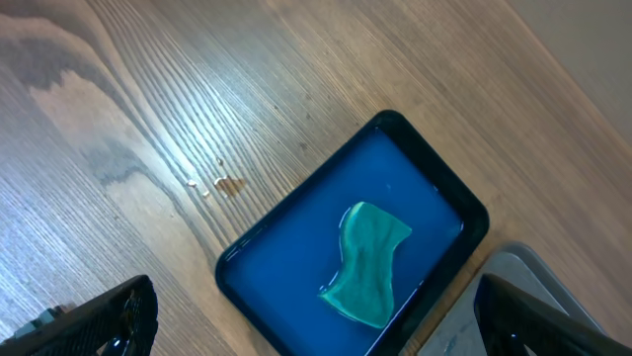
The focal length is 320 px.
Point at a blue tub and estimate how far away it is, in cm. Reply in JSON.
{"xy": [444, 183], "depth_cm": 39.1}
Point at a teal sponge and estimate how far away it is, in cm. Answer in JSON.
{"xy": [367, 261], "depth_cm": 33.2}
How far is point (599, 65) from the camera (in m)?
0.51
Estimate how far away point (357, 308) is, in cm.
31.9
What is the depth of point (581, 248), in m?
0.45
